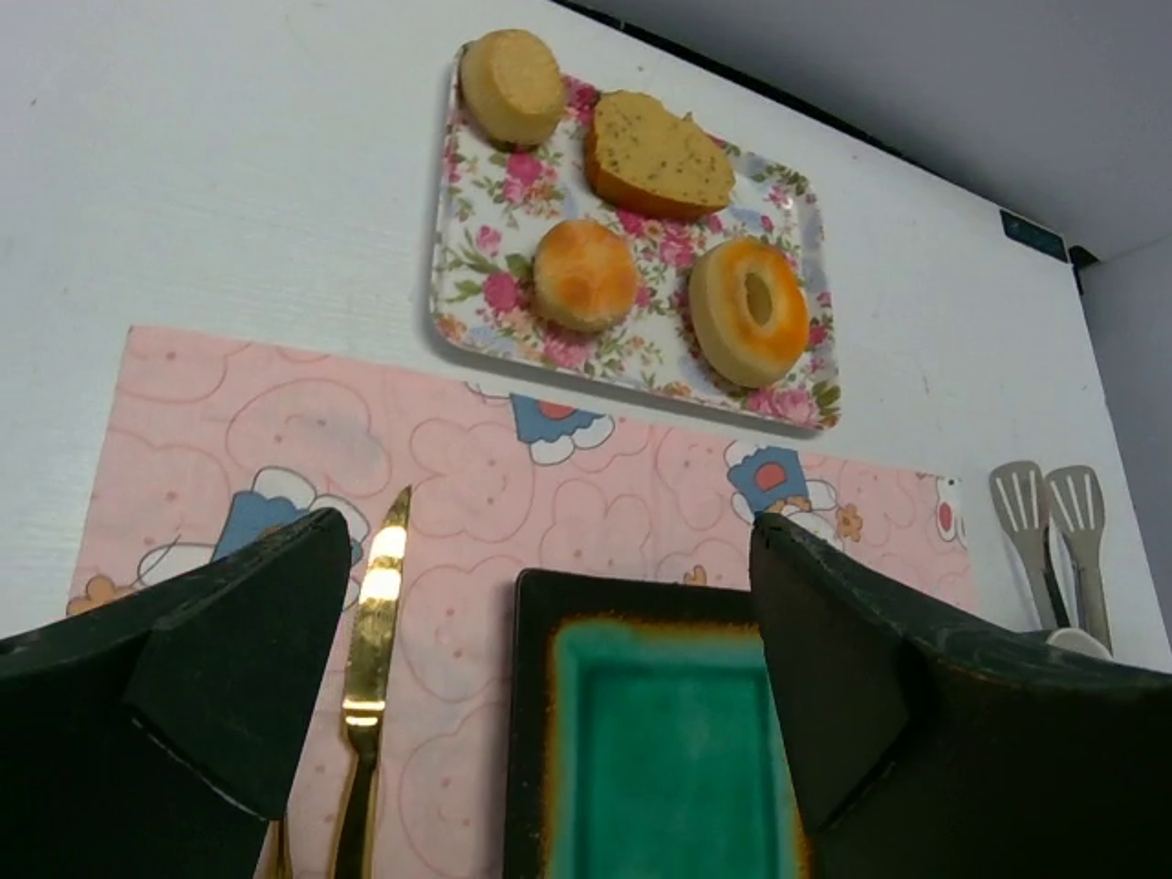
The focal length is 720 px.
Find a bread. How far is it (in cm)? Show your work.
Pixel: (751, 315)
Edges: (725, 242), (772, 381)
Apparent span = √((772 − 725)² + (381 − 242)²) = 147 px
True span ≈ 9.3 cm
Distance from the camera = focal length × true span / apparent span = 720 × 9.3 / 147 = 45.6 cm
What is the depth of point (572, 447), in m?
0.408
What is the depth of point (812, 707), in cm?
10.9
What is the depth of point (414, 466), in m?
0.362
